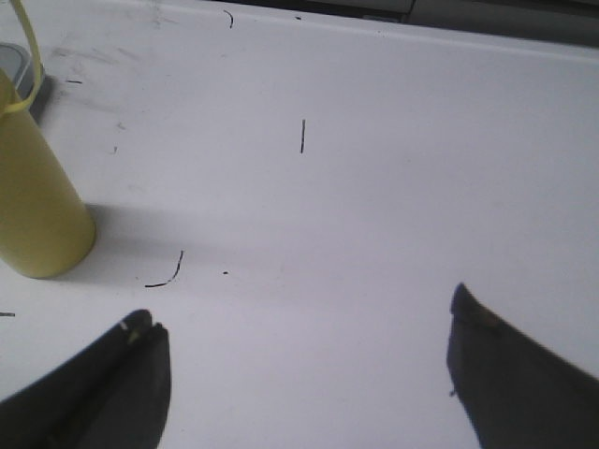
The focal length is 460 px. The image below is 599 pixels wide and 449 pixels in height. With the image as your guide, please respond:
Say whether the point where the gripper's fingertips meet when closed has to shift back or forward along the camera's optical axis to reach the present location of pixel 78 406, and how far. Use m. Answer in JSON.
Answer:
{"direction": "back", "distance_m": 0.042}

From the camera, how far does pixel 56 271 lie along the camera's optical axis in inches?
12.88

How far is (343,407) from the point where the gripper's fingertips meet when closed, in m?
0.214

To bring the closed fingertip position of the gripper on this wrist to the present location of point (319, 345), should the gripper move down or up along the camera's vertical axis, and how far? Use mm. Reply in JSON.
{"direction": "down", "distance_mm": 61}

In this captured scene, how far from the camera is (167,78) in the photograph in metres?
0.435

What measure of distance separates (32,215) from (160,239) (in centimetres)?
9.8

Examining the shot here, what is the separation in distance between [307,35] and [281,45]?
0.110 ft

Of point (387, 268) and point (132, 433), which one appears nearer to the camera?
point (132, 433)

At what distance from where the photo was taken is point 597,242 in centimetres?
39.5

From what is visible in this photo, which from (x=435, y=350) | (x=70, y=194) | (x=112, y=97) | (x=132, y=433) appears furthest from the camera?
(x=112, y=97)

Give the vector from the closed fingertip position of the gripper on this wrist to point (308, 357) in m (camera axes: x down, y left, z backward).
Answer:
(0.068, -0.005, -0.203)

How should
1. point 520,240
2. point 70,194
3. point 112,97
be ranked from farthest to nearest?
point 112,97 > point 520,240 > point 70,194

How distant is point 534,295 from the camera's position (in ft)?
1.191

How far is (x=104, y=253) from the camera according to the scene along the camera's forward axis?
34.3 cm

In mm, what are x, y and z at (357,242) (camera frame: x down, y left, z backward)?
(23, -49, -369)

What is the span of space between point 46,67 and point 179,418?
33.2 cm

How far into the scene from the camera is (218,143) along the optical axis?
1.323ft

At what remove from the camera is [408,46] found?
49.3 centimetres

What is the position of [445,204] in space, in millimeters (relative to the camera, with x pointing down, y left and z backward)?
(-8, -128, -397)

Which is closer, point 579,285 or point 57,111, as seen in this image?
point 579,285

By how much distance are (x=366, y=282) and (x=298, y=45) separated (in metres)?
0.263

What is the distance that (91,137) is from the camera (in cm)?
39.2

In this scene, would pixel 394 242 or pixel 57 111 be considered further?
pixel 57 111

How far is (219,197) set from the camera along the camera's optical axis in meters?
0.376

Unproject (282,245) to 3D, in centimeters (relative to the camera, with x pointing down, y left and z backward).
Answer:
(2.5, 1.1, -36.1)

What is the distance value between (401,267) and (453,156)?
12.8cm

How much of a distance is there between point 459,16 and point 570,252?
27.8cm
